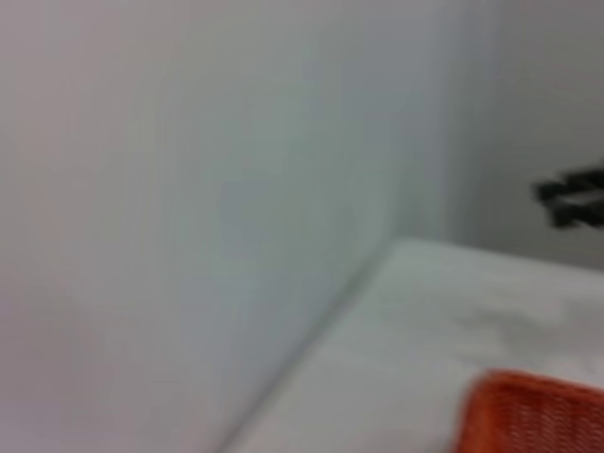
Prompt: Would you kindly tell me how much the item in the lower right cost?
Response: Sorry, the photo can't show its price.

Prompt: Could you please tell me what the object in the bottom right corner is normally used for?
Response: It looks like a basket or bin, which is normally used for holding or carrying things.

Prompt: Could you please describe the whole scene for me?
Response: The photo is blurry and shows a white surface beside pale walls that meet in a corner. Part of an orange-red container is visible at the bottom right, and a dark, two-pronged shape reaches in from the right edge.

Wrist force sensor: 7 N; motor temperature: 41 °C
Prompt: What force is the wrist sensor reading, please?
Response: It reads 7 N.

Prompt: What distance separates the pale wall at (190, 189) from the camera (millimetres)?
Response: about 389 mm

Prompt: Does the point at (118, 360) or the basket at (538, 415) sit farther from the camera?
Response: the basket at (538, 415)

Prompt: I need to know which of the point at (260, 316) and the point at (199, 244) is farther from the camera.
Response: the point at (260, 316)

